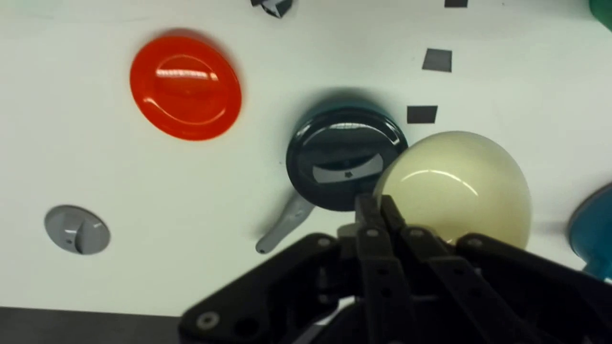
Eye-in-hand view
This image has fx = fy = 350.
Query: What's the distance from my viewpoint to the point at [547, 123]? No need to be exact.
Result: 33 cm
Query: Which sits in front relative to the camera, the point at [472, 64] or the bowl at [463, 187]?
Result: The bowl at [463, 187]
Query: camera to the point at [186, 26] distance pls
No need to be exact.
Result: 29 cm
